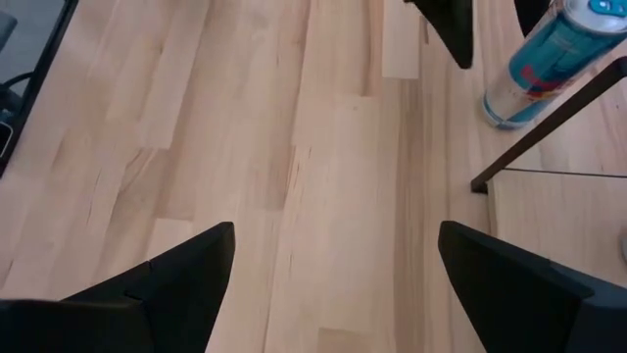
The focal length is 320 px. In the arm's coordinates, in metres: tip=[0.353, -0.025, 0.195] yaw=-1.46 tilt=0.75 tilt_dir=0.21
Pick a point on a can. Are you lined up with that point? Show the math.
Can: pixel (580, 29)
Spot straight below the gripper: (341, 278)
Offset right in the picture ≈ 0.164 m
Offset up in the picture ≈ 0.148 m
Picture right, in the arm's axes = (cos(yaw), sin(yaw)) = (cos(-1.46), sin(-1.46)) = (0.111, -0.994)
Picture up, in the arm's axes = (-sin(yaw), cos(yaw)) = (0.994, 0.111)
Move = offset right × picture right + offset up × picture up = 0.164 × (0.111, -0.994) + 0.148 × (0.994, 0.111) = (0.165, -0.147) m
Goal = tip + move = (0.353, -0.025) + (0.165, -0.147) = (0.518, -0.172) m
Distance to move = √(0.165² + (-0.147)²) = 0.221 m
Lined up (within 0.02 m)? 0.221 ≥ 0.02, so no
